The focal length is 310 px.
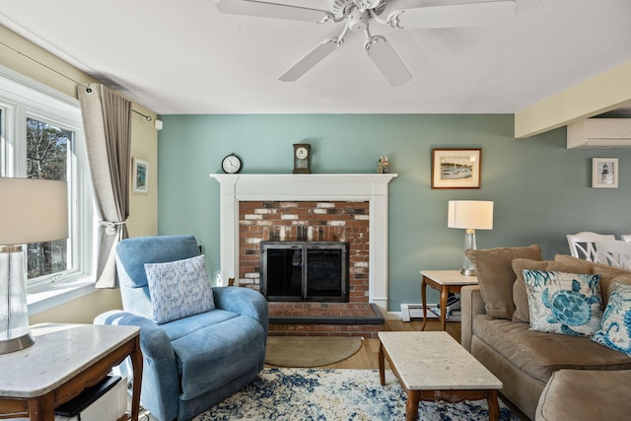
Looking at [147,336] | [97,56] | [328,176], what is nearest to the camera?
[147,336]

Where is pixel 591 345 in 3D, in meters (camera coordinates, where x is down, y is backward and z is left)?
(0.76, -1.73, -1.55)

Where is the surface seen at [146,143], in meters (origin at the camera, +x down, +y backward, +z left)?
(-0.71, -3.25, 1.78)

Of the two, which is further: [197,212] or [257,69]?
[197,212]

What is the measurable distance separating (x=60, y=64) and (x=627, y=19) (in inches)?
139

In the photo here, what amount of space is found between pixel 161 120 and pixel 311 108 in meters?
1.69

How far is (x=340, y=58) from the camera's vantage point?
84.7 inches

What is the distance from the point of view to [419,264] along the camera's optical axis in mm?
3449

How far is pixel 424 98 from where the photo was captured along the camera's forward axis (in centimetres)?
293

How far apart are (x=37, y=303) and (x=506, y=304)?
3.10 metres

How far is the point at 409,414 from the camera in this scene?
1.50 meters

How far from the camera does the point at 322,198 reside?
3.42m

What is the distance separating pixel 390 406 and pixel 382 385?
22 centimetres

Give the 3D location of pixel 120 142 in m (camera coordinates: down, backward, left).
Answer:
(-0.57, -2.60, 1.64)

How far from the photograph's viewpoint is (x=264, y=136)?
344 cm

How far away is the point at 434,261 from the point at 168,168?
3155 millimetres

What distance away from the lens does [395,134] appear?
3.41m

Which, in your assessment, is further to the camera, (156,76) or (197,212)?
(197,212)

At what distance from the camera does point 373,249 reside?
3426mm

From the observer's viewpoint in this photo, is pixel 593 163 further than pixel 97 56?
Yes

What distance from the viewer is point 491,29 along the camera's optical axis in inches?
70.3

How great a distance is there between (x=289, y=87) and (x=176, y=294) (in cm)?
187

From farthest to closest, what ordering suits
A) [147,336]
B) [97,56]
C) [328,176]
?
1. [328,176]
2. [97,56]
3. [147,336]
